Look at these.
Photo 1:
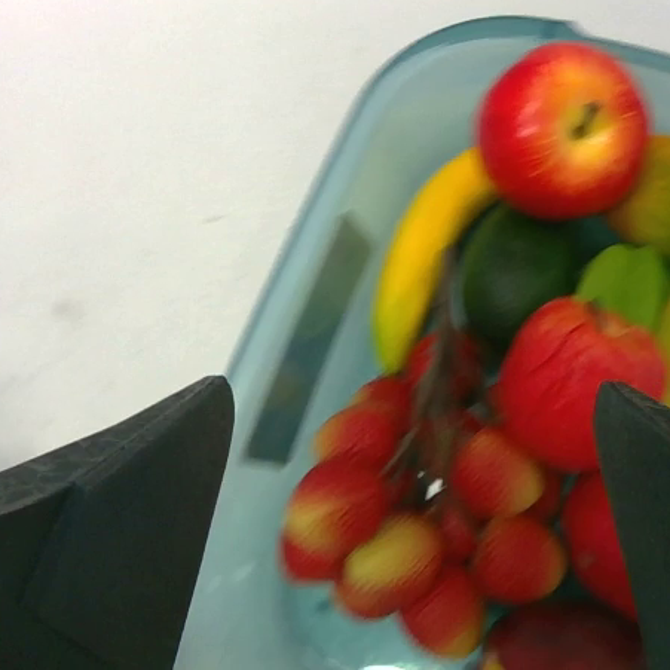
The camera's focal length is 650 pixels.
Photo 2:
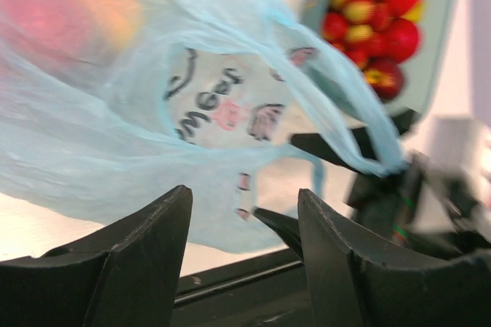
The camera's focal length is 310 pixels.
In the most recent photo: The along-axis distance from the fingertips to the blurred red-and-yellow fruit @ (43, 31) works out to 21.2 cm.
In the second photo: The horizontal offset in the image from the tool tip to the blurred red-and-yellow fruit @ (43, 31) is 21.0 cm to the left.
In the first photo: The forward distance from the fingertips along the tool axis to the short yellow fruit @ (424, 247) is 16.1 cm.
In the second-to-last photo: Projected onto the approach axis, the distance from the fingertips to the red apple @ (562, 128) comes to 15.4 cm.
